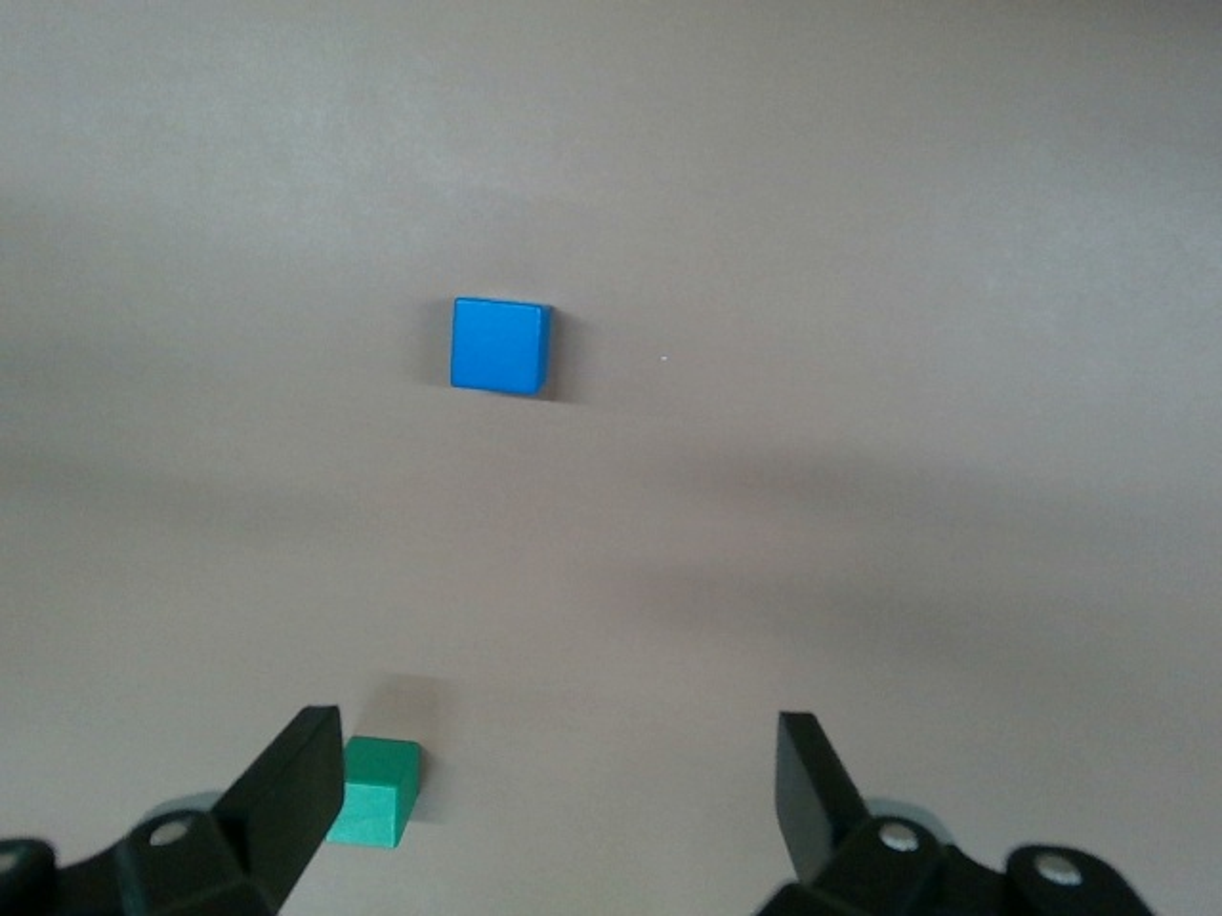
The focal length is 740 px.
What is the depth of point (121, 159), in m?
0.43
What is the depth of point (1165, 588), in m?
0.49
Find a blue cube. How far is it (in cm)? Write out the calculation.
Pixel: (499, 352)
Opposite edges: (453, 343), (546, 350)
Size in pixels = sqrt((546 - 453)^2 + (350 - 343)^2) = 93 px
True size ≈ 5.2 cm
Depth = focal length * true size / size in pixels = 740 * 5.2 / 93 = 41.4 cm
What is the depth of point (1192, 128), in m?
0.43
